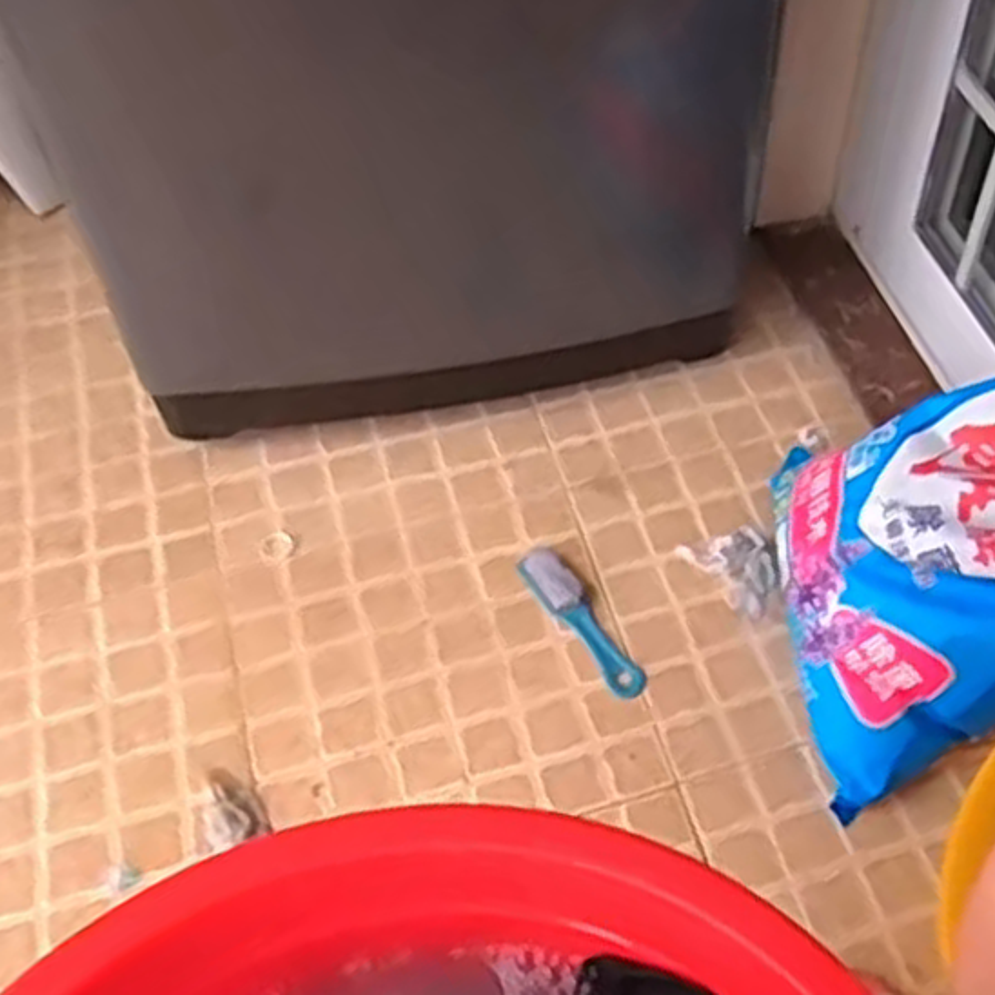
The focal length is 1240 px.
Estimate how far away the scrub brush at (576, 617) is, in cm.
102.7
